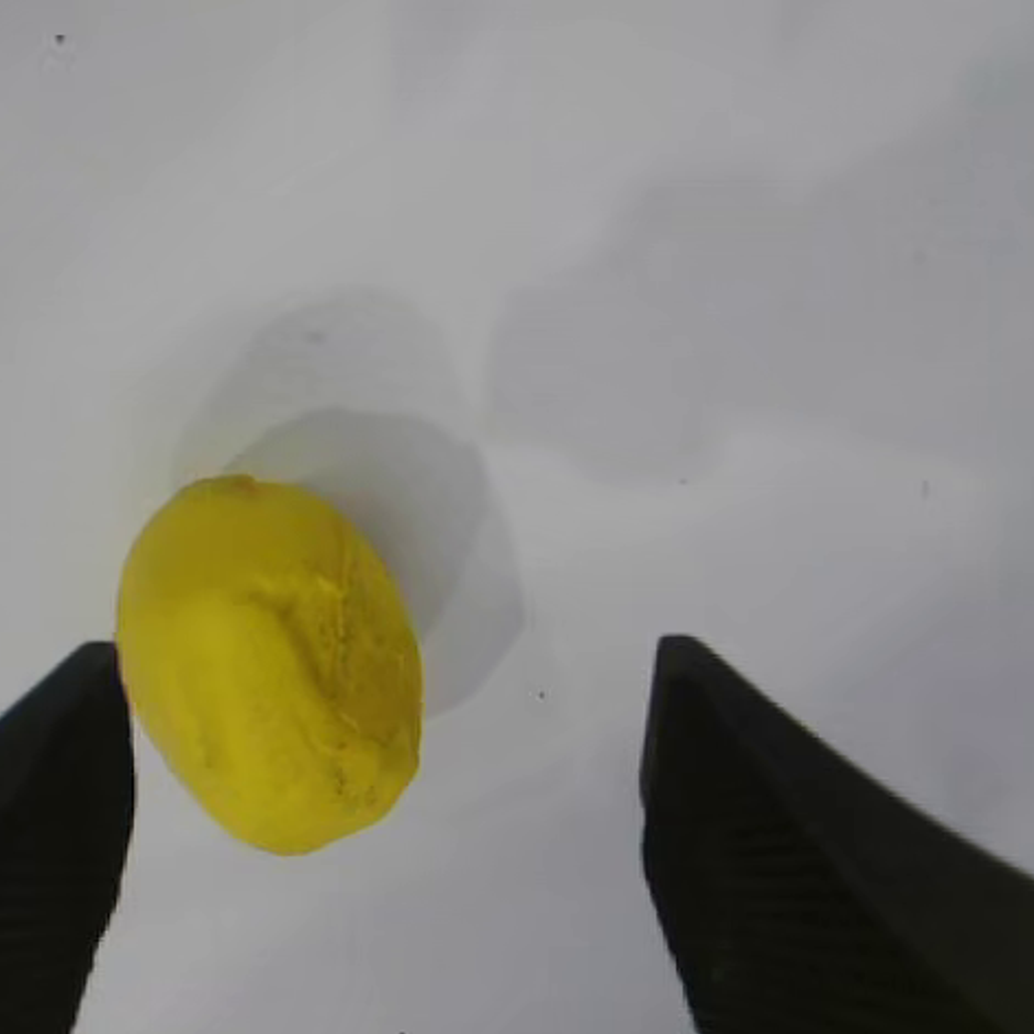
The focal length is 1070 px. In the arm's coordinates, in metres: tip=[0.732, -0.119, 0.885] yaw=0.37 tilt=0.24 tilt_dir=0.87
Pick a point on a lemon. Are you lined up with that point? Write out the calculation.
Lemon: at (266, 637)
Where the gripper would land: (285, 494)
Gap right in the picture ≈ -0.007 m
Gap up in the picture ≈ -0.018 m
Picture right, in the arm's axes = (cos(yaw), sin(yaw)) = (cos(0.37), sin(0.37)) = (0.932, 0.362)
Picture up, in the arm's axes = (-sin(yaw), cos(yaw)) = (-0.362, 0.932)
Move = gap right * picture right + gap up * picture up = -0.007 * (0.932, 0.362) + (-0.018) * (-0.362, 0.932) = (0.000, -0.019) m
New position = tip + move = (0.732, -0.119) + (0.000, -0.019) = (0.732, -0.138) m
Length of the move = sqrt(0.000^2 + (-0.019)^2) = 0.019 m
Lined up (within 0.02 m)? 0.019 < 0.02, so yes
